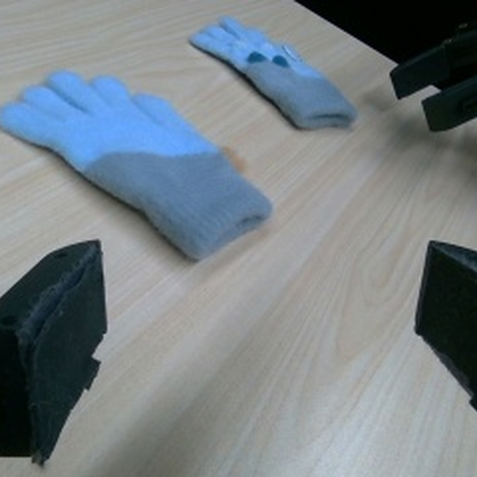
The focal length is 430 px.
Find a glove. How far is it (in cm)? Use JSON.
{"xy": [118, 134], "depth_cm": 20.9}
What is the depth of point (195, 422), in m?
0.144
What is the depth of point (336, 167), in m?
0.272
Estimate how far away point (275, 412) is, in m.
0.155
